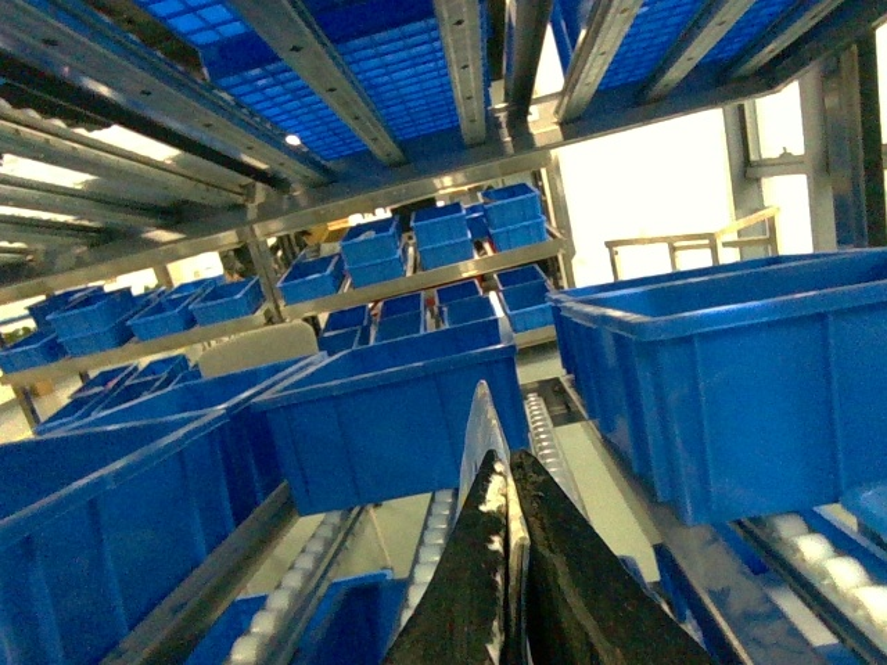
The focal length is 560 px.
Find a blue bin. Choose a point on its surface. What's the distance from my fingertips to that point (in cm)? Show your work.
Where the fingertips would meet: at (507, 469), depth ≈ 10.0 cm
Blue bin: at (347, 421), depth ≈ 70.0 cm
Ahead = object depth - fingertip depth = 70.0 - 10.0 = 60.0 cm
Right of the fingertips ≈ -14.8 cm
Down from the fingertips ≈ 7.6 cm
Distance = √(ahead² + right² + down²) = √(60.0² + (-14.8)² + 7.6²) = 62.3 cm
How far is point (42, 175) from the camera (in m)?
0.69
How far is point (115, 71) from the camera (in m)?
0.44
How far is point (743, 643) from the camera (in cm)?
32.0
